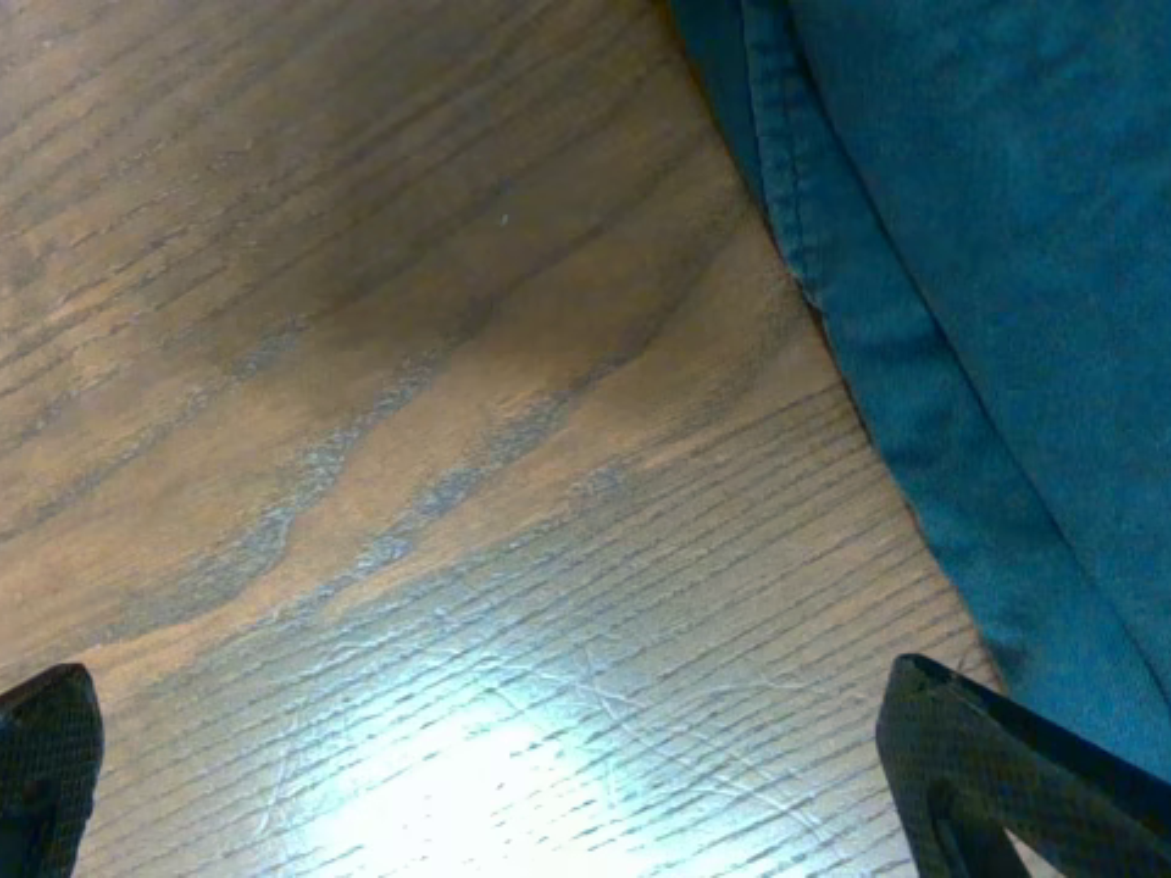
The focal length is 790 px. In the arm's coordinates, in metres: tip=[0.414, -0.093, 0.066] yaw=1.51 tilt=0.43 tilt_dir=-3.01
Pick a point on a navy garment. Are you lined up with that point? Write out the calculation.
Navy garment: pixel (1003, 154)
Where the gripper would land: (515, 595)
Offset right in the picture: about 0.096 m
Offset up in the picture: about 0.091 m
Picture right, in the arm's axes = (cos(yaw), sin(yaw)) = (cos(1.51), sin(1.51)) = (0.061, 0.998)
Picture up, in the arm's axes = (-sin(yaw), cos(yaw)) = (-0.998, 0.061)
Move = offset right * picture right + offset up * picture up = 0.096 * (0.061, 0.998) + 0.091 * (-0.998, 0.061) = (-0.085, 0.101) m
New position = tip + move = (0.414, -0.093) + (-0.085, 0.101) = (0.329, 0.008) m
Length of the move = sqrt((-0.085)^2 + 0.101^2) = 0.132 m
Lined up (within 0.02 m)? 0.132 >= 0.02, so no
